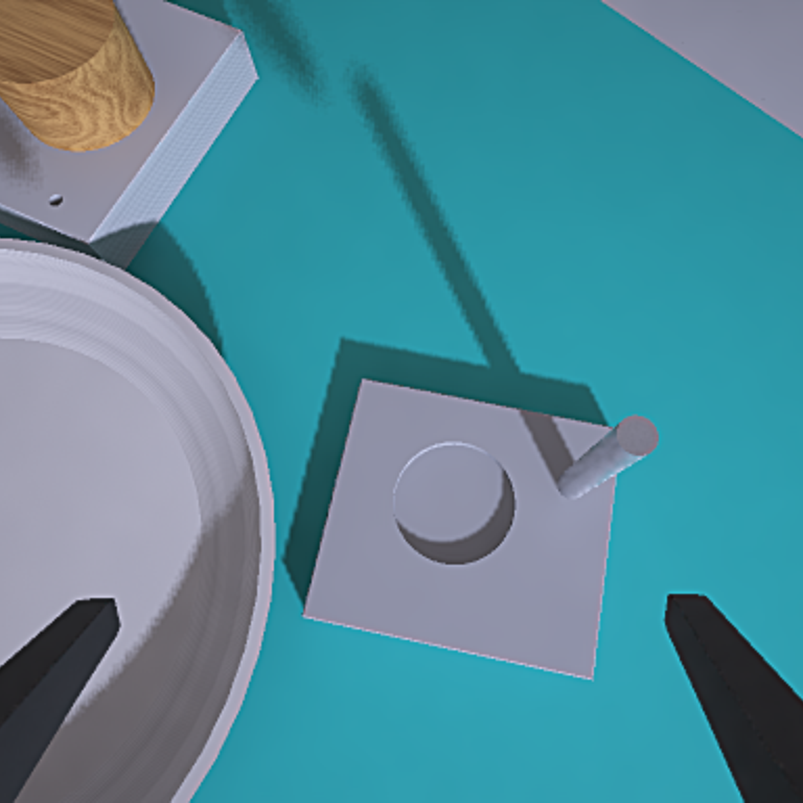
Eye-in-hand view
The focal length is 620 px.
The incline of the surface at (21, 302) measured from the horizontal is 32 deg.
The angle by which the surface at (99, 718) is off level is 0 deg.
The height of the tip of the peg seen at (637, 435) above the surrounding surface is 2.7 inches.
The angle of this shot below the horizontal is 73 deg.
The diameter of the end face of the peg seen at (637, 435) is 0.4 inches.
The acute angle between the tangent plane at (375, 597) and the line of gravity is 90 deg.
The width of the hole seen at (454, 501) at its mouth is 1.6 inches.
